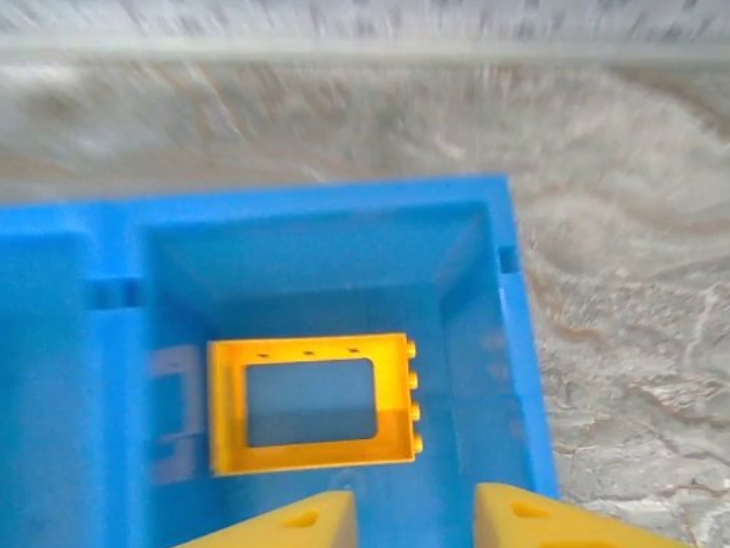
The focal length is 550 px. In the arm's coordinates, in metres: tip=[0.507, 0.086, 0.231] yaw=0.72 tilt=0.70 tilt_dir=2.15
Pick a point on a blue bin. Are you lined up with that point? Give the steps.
Blue bin: pixel (95, 304)
Going straight down, the gripper lands at: (368, 468)
Gap right in the image ≈ -0.100 m
Gap up in the image ≈ 0.061 m
Image right, in the arm's axes = (cos(yaw), sin(yaw)) = (cos(0.72), sin(0.72)) = (0.752, 0.659)
Image up, in the arm's axes = (-sin(yaw), cos(yaw)) = (-0.659, 0.752)
Move = gap right · image right + gap up · image up = -0.100 · (0.752, 0.659) + 0.061 · (-0.659, 0.752) = (-0.115, -0.020) m
Target = tip + move = (0.507, 0.086) + (-0.115, -0.020) = (0.392, 0.066) m
Length of the move = √((-0.115)² + (-0.020)²) = 0.117 m
Lined up (within 0.02 m)? 0.117 ≥ 0.02, so no
